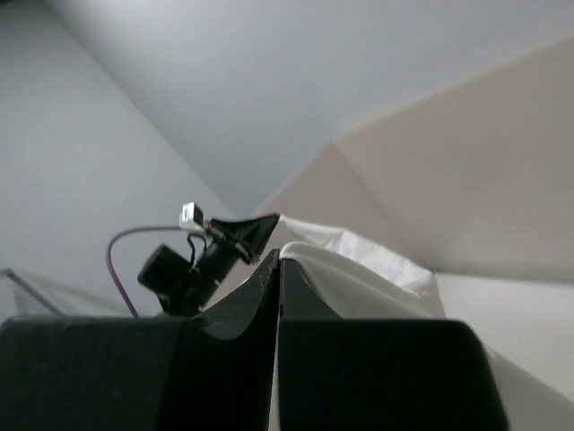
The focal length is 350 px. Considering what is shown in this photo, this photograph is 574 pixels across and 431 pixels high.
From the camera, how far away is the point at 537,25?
561 millimetres

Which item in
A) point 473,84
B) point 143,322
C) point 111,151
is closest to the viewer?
point 143,322

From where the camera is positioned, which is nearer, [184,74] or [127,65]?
[184,74]

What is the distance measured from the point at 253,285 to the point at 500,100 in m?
0.681

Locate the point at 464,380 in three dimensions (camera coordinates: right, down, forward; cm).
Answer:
(1.5, 1.5, 3.1)

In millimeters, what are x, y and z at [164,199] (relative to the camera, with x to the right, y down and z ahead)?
(-763, -77, 2054)

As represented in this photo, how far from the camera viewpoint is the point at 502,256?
902mm

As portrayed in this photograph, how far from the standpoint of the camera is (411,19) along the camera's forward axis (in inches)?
27.06

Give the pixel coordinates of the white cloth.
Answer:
[359, 270]

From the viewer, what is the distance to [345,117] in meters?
0.994

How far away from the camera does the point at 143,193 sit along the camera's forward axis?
2008mm

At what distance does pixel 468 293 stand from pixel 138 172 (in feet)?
5.854

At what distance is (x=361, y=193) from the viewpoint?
1.095 metres

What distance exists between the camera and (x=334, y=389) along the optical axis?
3.0 centimetres

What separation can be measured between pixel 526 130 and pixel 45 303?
2103 millimetres

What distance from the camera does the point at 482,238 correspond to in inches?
35.67

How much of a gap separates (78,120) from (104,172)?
0.310m

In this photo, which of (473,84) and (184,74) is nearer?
(473,84)
